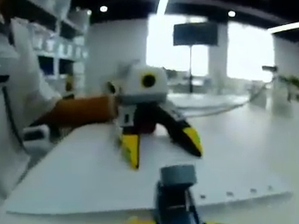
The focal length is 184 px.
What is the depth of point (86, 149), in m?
0.273
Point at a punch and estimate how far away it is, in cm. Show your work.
Position in the image: (178, 213)
Endpoints: (154, 212), (195, 206)
Size in the image = √((195 − 154)² + (212 − 206)²) = 41 px
Physical size ≈ 2.8 cm
Distance = focal length × physical size ÷ size in the image = 184 × 2.8 ÷ 41 = 12.6 cm
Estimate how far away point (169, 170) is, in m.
0.116
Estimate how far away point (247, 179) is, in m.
0.198
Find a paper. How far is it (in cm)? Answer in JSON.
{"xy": [114, 182], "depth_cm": 18.8}
